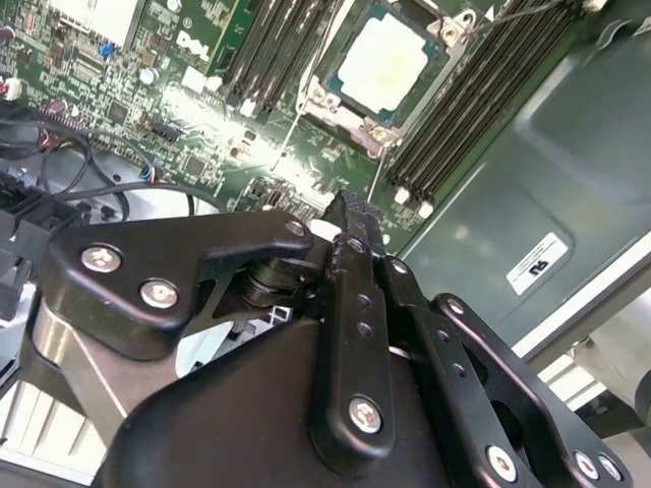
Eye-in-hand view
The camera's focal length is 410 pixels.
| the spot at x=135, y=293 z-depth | 2.6 in |
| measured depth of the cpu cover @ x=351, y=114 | 10.1 in |
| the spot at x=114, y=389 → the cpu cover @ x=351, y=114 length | 8.9 in |
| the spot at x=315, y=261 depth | 4.5 in |
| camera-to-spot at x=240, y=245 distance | 3.7 in |
